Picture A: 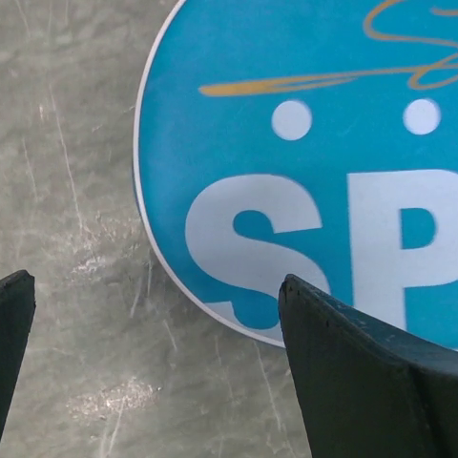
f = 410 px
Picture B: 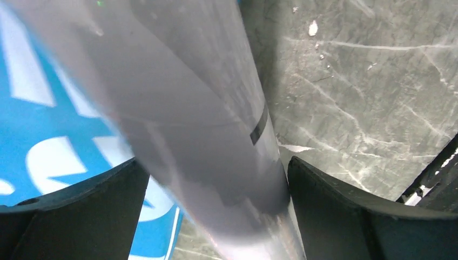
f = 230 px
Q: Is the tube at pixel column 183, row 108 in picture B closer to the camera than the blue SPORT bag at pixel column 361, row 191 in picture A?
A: Yes
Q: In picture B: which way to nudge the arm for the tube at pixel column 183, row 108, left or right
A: Left
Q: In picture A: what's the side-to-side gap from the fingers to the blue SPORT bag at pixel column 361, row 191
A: 106 mm to the right
